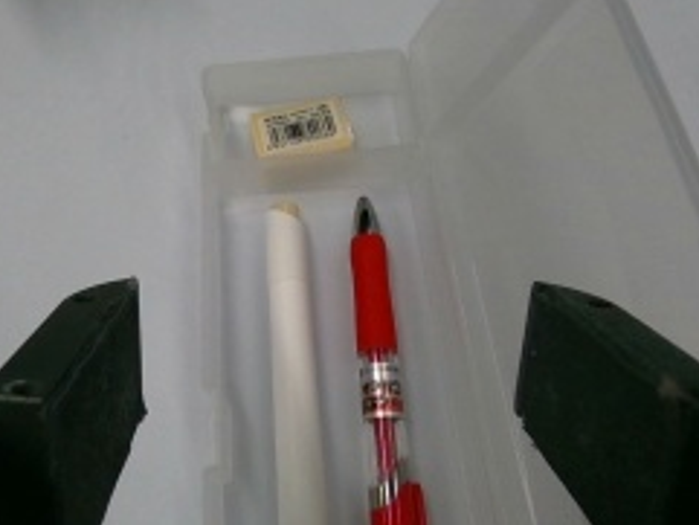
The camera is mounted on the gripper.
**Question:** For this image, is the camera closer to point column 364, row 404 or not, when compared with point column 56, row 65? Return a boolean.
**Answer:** true

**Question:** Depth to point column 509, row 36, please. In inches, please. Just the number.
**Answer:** 6.9

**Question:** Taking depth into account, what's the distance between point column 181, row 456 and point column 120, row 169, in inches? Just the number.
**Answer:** 4.2

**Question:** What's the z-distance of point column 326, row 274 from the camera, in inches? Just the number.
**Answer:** 8.1

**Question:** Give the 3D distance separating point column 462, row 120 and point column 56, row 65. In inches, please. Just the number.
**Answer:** 6.4

